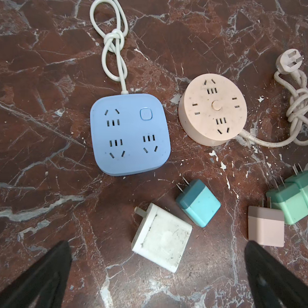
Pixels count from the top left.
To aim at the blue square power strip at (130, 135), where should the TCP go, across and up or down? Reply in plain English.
Needs 3.4 centimeters left and 0.8 centimeters up to point at the blue square power strip at (130, 135).
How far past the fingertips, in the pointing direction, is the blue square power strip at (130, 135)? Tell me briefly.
Approximately 14.7 centimeters.
